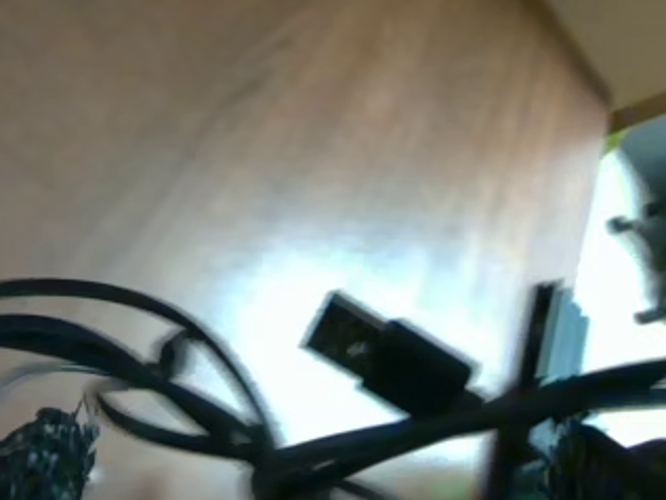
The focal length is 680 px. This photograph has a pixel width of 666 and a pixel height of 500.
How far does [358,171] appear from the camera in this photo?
0.50 meters

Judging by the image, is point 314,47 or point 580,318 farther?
point 580,318

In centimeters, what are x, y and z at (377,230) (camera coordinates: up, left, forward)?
(1.5, -3.2, 50.1)

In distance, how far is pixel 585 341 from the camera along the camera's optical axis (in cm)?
62.3

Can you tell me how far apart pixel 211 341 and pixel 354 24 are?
29.6 cm

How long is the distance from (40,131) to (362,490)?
0.926 ft

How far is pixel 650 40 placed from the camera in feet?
2.53

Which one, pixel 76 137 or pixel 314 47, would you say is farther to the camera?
pixel 314 47

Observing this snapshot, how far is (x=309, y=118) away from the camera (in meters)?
0.48

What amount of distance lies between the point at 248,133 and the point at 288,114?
0.133ft

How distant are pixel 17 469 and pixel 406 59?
538 mm

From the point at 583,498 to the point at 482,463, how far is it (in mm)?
445

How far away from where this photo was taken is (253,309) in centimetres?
41.3

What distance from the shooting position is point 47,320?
1.072 feet

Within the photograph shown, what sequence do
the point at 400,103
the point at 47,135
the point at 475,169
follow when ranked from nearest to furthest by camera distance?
the point at 47,135 < the point at 400,103 < the point at 475,169

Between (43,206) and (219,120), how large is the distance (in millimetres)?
129

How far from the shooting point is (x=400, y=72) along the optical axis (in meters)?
0.57

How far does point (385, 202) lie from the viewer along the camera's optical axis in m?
0.52

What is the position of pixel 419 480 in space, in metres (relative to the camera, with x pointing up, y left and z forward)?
(-0.156, -0.058, 0.472)

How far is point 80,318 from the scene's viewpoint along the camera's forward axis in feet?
1.13

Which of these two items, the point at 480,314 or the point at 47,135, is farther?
the point at 480,314

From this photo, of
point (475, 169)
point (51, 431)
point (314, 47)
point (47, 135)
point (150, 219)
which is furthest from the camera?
point (475, 169)

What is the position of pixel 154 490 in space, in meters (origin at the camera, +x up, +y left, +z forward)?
(-0.121, 0.090, 0.348)
